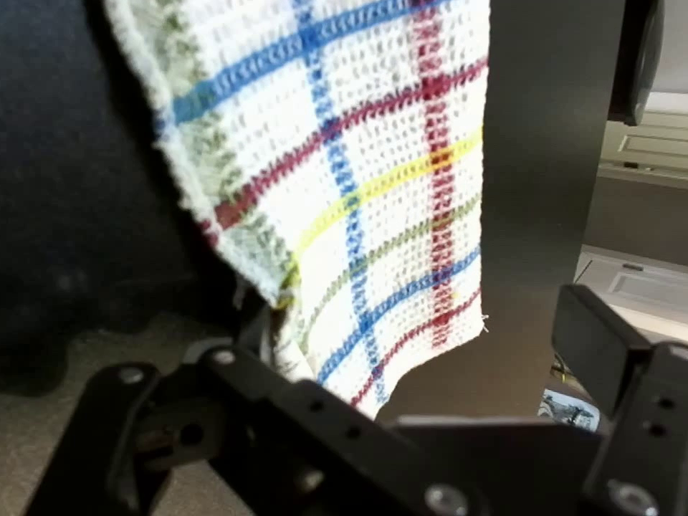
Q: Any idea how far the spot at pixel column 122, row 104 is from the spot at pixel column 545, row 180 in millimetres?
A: The 3D distance between the spot at pixel column 122, row 104 and the spot at pixel column 545, row 180 comes to 363 millimeters.
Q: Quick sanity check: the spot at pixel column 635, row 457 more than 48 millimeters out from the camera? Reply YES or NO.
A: YES
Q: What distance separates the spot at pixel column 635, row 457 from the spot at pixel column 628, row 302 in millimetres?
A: A straight line from the spot at pixel column 635, row 457 to the spot at pixel column 628, row 302 would be 2528 millimeters long.
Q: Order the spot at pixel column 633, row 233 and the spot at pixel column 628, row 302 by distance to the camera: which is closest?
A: Of the spot at pixel column 633, row 233 and the spot at pixel column 628, row 302, the lower depth value goes to the spot at pixel column 628, row 302.
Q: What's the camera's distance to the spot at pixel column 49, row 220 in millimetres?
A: The depth of the spot at pixel column 49, row 220 is 107 millimeters.
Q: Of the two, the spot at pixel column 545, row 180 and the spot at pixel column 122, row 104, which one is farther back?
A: In this photo, of the spot at pixel column 545, row 180 and the spot at pixel column 122, row 104, the more distant one is the spot at pixel column 545, row 180.
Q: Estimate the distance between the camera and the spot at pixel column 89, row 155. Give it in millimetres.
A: As far as I can tell, the spot at pixel column 89, row 155 is 111 millimeters from the camera.
